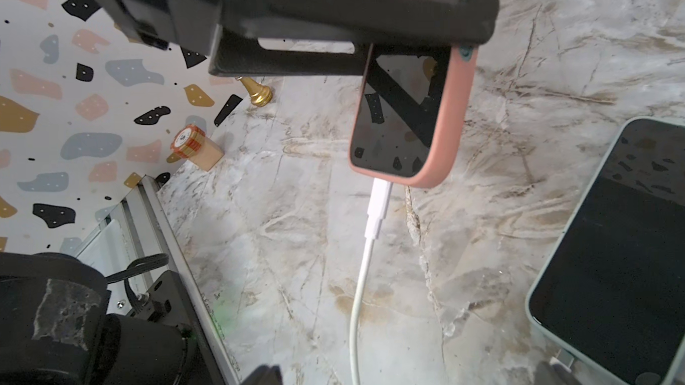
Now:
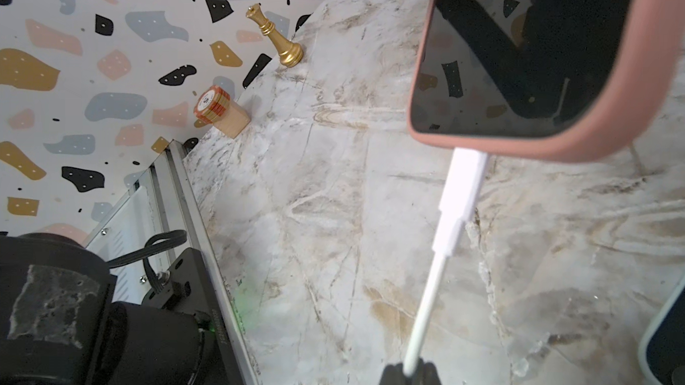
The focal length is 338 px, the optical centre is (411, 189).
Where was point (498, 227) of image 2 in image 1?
[433, 228]
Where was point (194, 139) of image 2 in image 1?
[166, 174]
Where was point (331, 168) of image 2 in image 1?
[299, 192]
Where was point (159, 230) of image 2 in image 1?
[136, 257]
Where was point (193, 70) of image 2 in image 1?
[167, 110]
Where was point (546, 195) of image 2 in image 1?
[468, 201]
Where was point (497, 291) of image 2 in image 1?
[433, 276]
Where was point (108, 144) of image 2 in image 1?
[81, 181]
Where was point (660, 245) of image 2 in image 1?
[542, 231]
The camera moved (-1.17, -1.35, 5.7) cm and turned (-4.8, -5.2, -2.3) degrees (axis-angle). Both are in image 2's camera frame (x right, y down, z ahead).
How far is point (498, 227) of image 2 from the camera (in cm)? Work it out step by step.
Same point in image 1: (433, 228)
Lens distortion: small
With the camera's turn undone = (433, 228) rotated by (4.8, 5.2, 2.3) degrees = (463, 201)
Disparity in x = 463 − 498 = -35 px
Pixels from centre = 463 − 411 = 52 px
Depth = (focal length × move right − pixels from centre × move ahead) / disparity = (338 × (-1.17) − 52 × 5.7) / (-35) = (-395.46 − 296.4) / (-35) = -691.86 / (-35) = 19.8 cm
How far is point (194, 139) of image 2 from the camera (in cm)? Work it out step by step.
Same point in image 1: (166, 174)
Lens distortion: small
With the camera's turn undone = (166, 174) rotated by (4.8, 5.2, 2.3) degrees = (210, 138)
Disparity in x = 210 − 194 = 16 px
Pixels from centre = 210 − 411 = -201 px
Depth = (focal length × move right − pixels from centre × move ahead) / disparity = (338 × (-1.17) − (-201) × 5.7) / 16 = (-395.46 − (-1145.7)) / 16 = 750.24 / 16 = 46.9 cm
